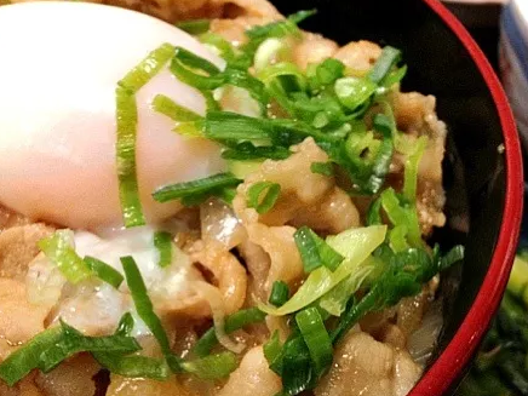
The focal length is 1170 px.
Q1. What's the range from the camera to the green onion garnish located at (131, 131), in mm?
A1. About 199 mm.

